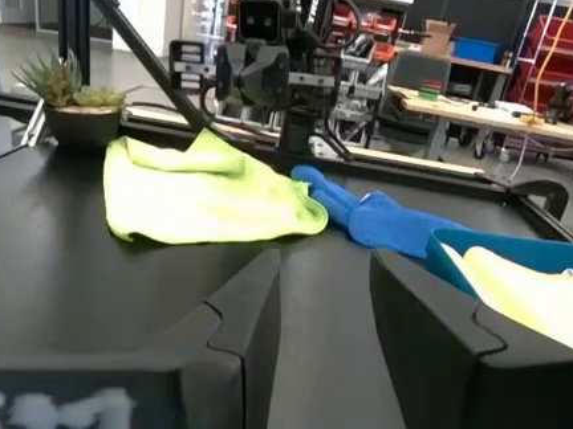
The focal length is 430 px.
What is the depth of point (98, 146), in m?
0.59
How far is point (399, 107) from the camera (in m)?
2.14
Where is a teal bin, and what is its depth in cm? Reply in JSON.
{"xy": [548, 256], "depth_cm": 37.5}
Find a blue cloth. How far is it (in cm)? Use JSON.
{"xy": [385, 225], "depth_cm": 47.3}
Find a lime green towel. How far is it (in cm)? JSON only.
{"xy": [203, 195], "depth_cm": 50.5}
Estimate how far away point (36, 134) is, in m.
0.60
